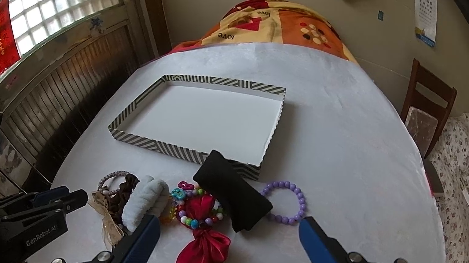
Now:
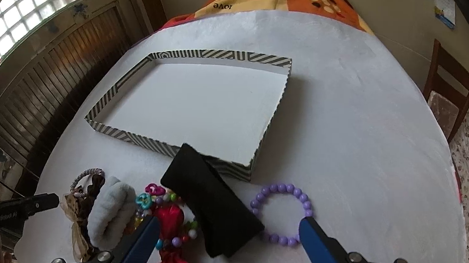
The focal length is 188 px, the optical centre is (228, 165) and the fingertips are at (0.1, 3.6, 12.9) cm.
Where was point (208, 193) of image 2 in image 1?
[233, 184]
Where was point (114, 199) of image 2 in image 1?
[153, 192]
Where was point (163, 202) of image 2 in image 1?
[193, 195]
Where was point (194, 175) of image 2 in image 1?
[223, 172]
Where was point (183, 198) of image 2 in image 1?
[211, 191]
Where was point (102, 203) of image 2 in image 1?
[142, 195]
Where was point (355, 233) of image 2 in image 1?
[344, 225]
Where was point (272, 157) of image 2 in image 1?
[273, 162]
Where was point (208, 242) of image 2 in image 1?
[235, 220]
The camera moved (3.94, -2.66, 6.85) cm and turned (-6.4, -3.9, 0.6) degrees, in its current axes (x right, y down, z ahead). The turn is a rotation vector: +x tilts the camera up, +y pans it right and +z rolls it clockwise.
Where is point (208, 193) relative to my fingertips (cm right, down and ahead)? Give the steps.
In image 1: (233, 184)
Lens distortion: small
Without the rotation = (233, 184) rotated by (6.4, 3.9, -0.6) degrees = (246, 163)
Parallax in x = 246 − 208 = 38 px
Pixels from centre = 246 − 228 = 18 px
Depth = (focal length × move right − pixels from centre × move ahead) ÷ parallax = (188 × 3.94 − 18 × 6.85) ÷ 38 = (740.72 − 123.3) ÷ 38 = 617.42 ÷ 38 = 16.2 cm
Right of the camera = (x − centre x) × depth ÷ focal length = (208 − 228) × 16.2 ÷ 188 = -1.7 cm
Down from the camera = (y − centre y) × depth ÷ focal length = (193 − 165) × 16.2 ÷ 188 = 2.4 cm
From the fingertips = (right, down, depth) − fingertips = (-1.7, 2.4, 16.2) − (0.1, 3.6, 12.9) = (-1.8, -1.2, 3.3) cm
Between the fingers? no
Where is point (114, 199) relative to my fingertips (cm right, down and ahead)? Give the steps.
In image 1: (153, 192)
Lens distortion: too large to triangulate
Depth ≈ 17.2 cm
Right of the camera ≈ -12.1 cm
Down from the camera ≈ 3.7 cm
From the fingertips = (right, down, depth) − fingertips = (-12.1, 3.7, 17.2) − (0.1, 3.6, 12.9) = (-12.2, 0.1, 4.3) cm
Between the fingers? no
